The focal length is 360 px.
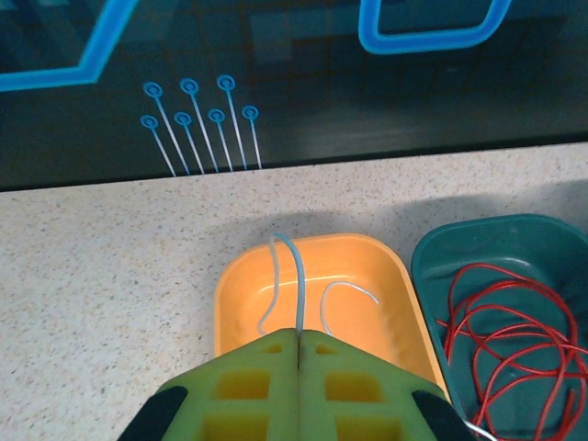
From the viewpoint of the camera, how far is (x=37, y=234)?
416 mm

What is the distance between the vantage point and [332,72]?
0.35 metres

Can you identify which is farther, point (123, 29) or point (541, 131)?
point (541, 131)

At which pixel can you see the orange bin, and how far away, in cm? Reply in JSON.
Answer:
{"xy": [395, 285], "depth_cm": 31.4}

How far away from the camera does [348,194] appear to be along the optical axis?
42.7 cm

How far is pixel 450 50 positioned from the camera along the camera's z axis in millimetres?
344

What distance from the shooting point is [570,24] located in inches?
13.02

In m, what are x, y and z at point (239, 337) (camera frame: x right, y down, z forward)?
(-0.049, 0.107, 0.323)

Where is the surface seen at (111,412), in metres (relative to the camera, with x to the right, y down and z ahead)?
(-0.161, 0.170, 0.312)

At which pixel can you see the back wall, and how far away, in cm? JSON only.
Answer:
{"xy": [367, 92], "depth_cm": 37.7}

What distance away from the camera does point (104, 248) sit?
402mm

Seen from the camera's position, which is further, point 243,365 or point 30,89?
point 30,89

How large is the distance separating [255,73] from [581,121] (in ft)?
1.31

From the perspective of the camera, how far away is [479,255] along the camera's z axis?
1.198 ft

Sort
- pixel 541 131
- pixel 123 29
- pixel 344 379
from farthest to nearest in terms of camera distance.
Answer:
pixel 541 131 → pixel 123 29 → pixel 344 379

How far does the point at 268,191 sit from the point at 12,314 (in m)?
0.30

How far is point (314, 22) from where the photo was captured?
31.2cm

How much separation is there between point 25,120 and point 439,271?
45.9 centimetres

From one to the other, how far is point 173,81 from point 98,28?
0.07 meters
